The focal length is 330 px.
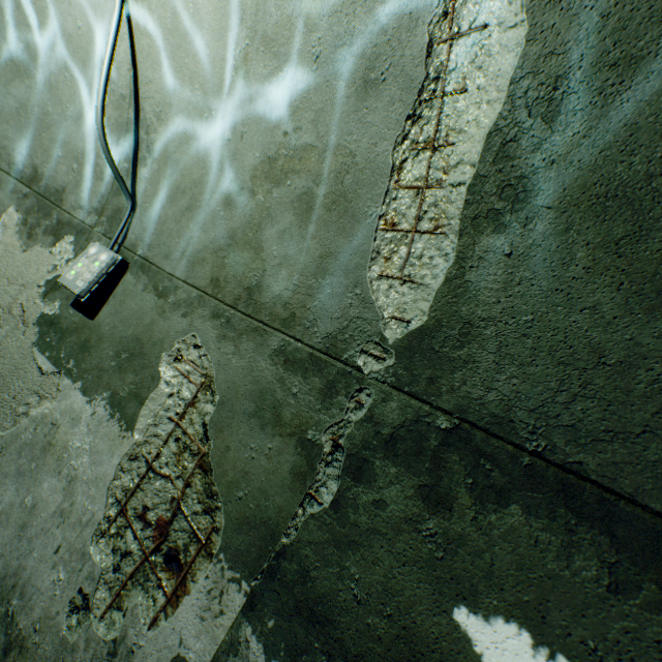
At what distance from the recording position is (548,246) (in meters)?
0.98

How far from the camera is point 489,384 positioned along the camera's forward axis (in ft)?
3.39

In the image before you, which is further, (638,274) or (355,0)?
(355,0)

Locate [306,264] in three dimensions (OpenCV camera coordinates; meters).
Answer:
(-0.12, -0.33, 1.65)

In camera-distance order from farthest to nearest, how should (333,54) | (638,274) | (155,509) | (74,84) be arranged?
(74,84), (155,509), (333,54), (638,274)

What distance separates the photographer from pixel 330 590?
3.51ft

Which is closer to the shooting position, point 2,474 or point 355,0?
point 355,0

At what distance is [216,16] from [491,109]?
1676mm

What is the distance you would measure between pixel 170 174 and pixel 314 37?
1.39 meters

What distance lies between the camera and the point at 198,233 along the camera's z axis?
222 cm

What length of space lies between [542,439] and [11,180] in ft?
13.4

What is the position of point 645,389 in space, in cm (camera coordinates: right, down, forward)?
(77, 14, 81)

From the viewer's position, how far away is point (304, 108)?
1617mm

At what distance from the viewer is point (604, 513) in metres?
0.80

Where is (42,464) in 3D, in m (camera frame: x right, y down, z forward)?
(-1.79, 0.83, 2.06)

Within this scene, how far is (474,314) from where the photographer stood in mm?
1104

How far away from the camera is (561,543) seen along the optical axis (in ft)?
2.71

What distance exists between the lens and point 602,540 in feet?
2.58

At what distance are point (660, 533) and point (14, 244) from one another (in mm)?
4084

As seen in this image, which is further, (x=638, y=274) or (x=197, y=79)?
(x=197, y=79)

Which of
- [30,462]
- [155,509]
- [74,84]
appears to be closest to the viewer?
[155,509]

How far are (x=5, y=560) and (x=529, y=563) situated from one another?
8.51ft

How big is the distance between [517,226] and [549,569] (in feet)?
3.10
